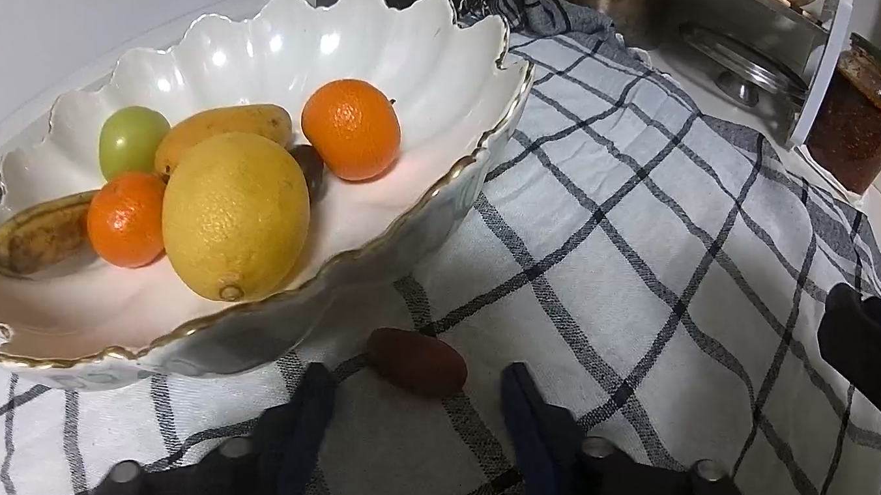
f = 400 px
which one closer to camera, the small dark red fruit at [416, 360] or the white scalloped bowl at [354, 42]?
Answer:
Looking at the small dark red fruit at [416, 360] and the white scalloped bowl at [354, 42], what sits nearer the lens is the small dark red fruit.
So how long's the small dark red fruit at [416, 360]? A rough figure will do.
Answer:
In real life, the small dark red fruit at [416, 360] is about 3 centimetres long.
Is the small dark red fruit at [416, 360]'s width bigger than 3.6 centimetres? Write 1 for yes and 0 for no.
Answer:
0
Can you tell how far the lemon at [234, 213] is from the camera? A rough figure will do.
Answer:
The distance from the camera to the lemon at [234, 213] is 11 centimetres.
